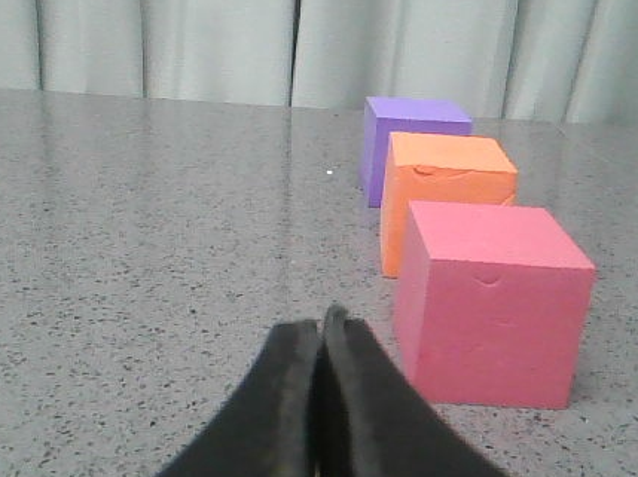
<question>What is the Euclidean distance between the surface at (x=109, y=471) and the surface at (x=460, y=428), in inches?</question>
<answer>~4.8 inches</answer>
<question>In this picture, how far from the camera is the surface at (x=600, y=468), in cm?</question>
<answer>Looks like 25.7 centimetres.</answer>
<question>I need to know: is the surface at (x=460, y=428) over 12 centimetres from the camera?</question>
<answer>yep</answer>
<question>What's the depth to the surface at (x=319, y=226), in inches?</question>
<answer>17.2 inches or so.</answer>
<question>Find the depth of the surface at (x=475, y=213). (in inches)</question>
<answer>It's roughly 12.0 inches from the lens.</answer>
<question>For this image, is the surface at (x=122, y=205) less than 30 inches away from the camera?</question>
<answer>yep</answer>
